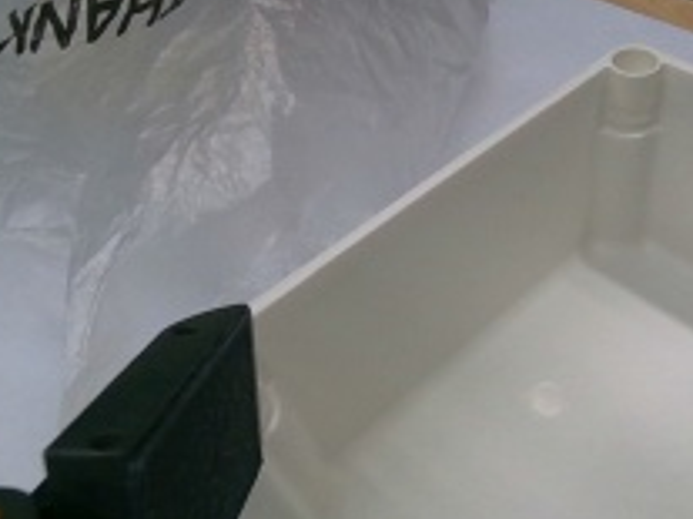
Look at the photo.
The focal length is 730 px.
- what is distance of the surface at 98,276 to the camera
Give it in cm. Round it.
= 24
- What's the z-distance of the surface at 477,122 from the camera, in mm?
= 368
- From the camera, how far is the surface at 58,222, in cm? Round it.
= 36
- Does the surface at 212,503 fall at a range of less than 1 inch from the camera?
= no
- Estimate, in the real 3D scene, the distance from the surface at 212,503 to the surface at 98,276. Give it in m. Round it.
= 0.16
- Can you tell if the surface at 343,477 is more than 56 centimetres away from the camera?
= no
